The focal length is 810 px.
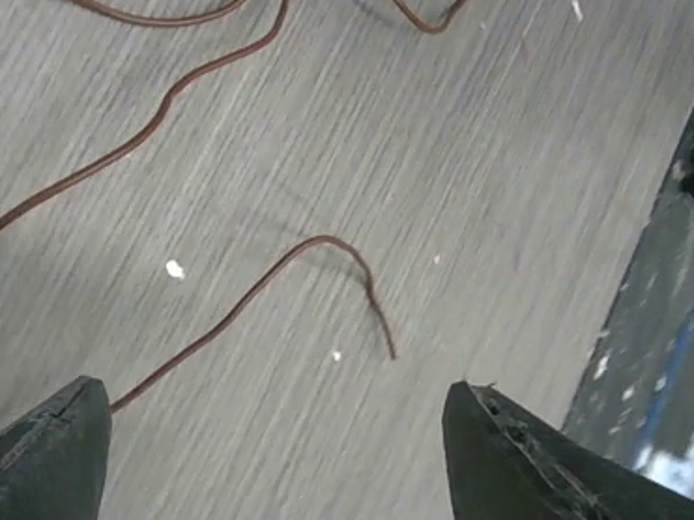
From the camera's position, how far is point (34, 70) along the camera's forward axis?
171 mm

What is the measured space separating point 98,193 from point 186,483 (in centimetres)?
8.0

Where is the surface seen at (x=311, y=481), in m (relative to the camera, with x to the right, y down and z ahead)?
(-0.011, 0.066, 0.239)

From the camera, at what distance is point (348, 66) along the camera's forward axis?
23.1 centimetres

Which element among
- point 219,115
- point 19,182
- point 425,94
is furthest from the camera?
point 425,94

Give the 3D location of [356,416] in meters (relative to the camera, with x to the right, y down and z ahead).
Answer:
(0.003, 0.048, 0.248)

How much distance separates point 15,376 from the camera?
0.175m

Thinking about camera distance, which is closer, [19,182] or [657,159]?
[19,182]

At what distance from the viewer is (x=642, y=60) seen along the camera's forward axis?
33.6 centimetres

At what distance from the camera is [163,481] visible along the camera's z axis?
0.669 ft

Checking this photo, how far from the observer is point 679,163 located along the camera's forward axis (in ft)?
1.200

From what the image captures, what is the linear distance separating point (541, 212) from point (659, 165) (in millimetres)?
87

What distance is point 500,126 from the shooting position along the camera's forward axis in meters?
0.280

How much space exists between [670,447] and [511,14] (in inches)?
9.04

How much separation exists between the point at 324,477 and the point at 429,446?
47 mm

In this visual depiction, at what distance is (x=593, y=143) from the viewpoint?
0.320 m

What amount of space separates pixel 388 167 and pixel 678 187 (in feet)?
0.599

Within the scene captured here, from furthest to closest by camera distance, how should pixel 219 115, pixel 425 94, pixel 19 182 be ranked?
1. pixel 425 94
2. pixel 219 115
3. pixel 19 182

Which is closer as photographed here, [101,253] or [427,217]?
[101,253]

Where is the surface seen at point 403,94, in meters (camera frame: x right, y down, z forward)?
(0.017, -0.049, 0.247)

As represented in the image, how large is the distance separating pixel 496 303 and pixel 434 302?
3.2cm

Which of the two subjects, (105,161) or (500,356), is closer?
(105,161)

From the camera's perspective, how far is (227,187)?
20.7 centimetres
